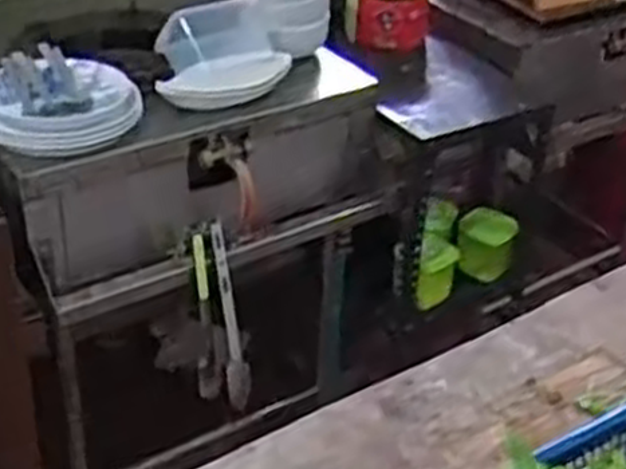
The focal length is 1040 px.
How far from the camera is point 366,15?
5.832 ft

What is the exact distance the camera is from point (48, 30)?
5.690ft

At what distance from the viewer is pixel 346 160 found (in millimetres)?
1604

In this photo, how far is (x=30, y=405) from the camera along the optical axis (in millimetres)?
1501

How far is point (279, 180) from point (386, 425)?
703 mm

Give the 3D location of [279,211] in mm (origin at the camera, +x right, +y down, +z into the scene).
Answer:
(-48, -35, 1563)

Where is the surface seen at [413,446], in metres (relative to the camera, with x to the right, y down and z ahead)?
(0.086, 0.180, 0.877)

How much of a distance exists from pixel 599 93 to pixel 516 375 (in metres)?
1.182

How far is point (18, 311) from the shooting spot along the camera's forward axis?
143.9 centimetres

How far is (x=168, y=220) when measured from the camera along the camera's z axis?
4.985ft

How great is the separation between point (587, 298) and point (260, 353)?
0.851 metres

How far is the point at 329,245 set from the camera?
5.601ft

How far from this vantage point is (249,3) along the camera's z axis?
1.561 meters

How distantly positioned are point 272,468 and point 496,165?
1.178 m

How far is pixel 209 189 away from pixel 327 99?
0.804 feet

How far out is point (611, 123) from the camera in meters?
2.054

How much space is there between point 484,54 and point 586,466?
1.228 metres

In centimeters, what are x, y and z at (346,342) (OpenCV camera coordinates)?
(6.0, 18.5, 178.0)
